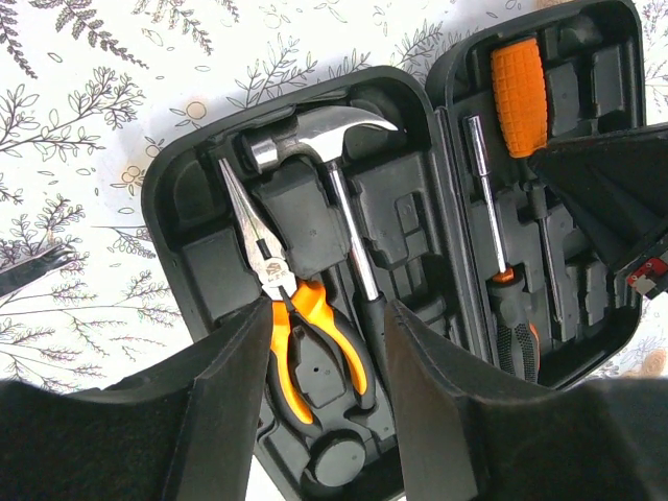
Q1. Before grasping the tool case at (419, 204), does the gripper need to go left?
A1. nope

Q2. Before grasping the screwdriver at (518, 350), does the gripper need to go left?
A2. nope

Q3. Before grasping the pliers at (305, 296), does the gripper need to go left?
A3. yep

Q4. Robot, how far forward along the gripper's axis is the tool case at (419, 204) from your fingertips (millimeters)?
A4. It's 79 millimeters.

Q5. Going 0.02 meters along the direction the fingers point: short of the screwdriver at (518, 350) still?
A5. yep

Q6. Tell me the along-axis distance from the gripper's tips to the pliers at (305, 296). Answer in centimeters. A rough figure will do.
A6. Around 3 centimeters forward.

